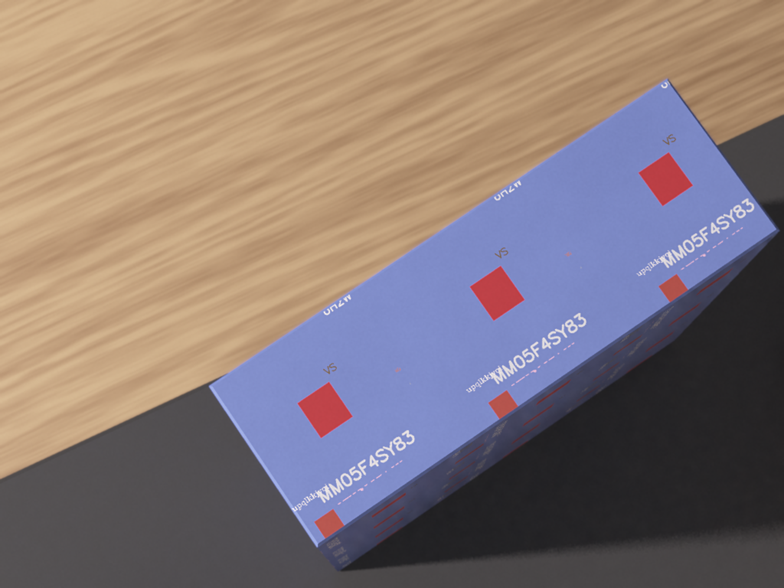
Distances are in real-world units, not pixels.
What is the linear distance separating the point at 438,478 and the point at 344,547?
42mm

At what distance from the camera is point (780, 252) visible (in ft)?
2.433

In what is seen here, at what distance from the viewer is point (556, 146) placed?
5.316ft

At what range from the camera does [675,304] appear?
54.1 cm

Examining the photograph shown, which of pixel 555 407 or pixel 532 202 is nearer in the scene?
pixel 532 202

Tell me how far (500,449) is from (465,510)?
0.077 meters

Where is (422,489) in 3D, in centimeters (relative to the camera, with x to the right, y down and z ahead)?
(0.9, 6.0, 58.1)

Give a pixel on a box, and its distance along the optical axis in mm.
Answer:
(496, 325), 530 mm

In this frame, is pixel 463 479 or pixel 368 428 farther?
pixel 463 479

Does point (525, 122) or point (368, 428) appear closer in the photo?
point (368, 428)

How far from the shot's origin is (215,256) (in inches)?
63.12

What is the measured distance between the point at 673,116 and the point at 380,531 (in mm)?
192

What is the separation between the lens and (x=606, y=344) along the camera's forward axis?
20.83 inches

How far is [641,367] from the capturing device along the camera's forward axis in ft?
2.407

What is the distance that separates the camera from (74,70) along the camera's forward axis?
5.354 ft

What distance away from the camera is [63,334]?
5.222 ft

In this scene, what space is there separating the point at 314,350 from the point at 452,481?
13.3 centimetres

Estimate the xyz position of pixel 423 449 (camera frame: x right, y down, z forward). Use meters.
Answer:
(0.009, 0.043, 0.524)
